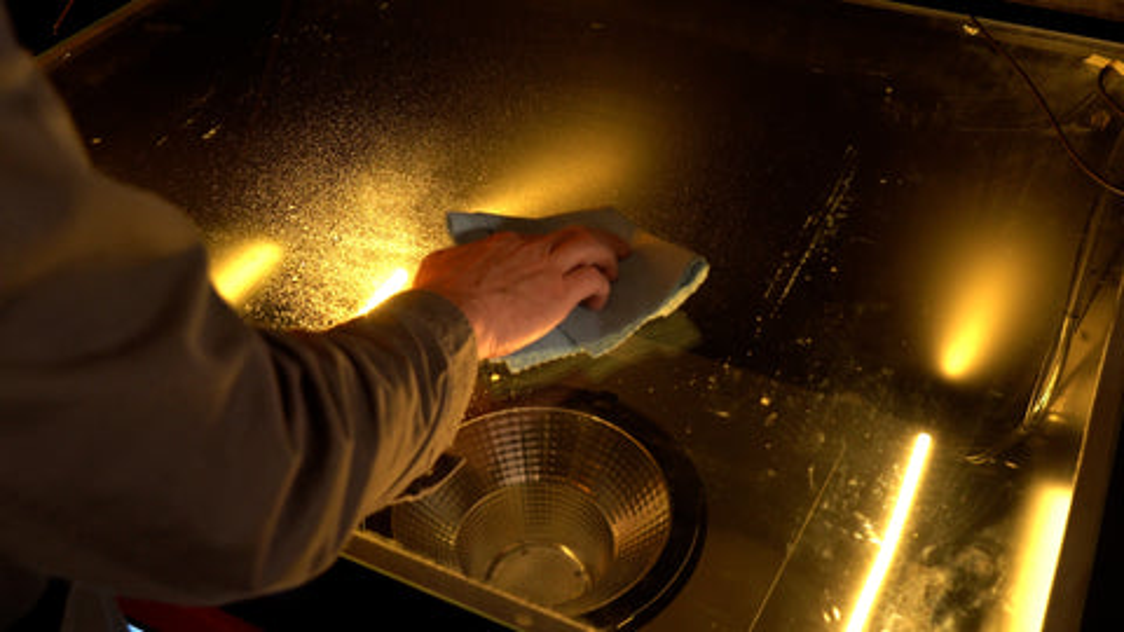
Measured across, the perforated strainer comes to 6.1 inches.
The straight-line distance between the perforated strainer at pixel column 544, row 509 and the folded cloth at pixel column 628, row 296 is 5.2 inches.
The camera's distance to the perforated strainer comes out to 27.5 inches.
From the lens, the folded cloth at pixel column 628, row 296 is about 26.8 inches away.
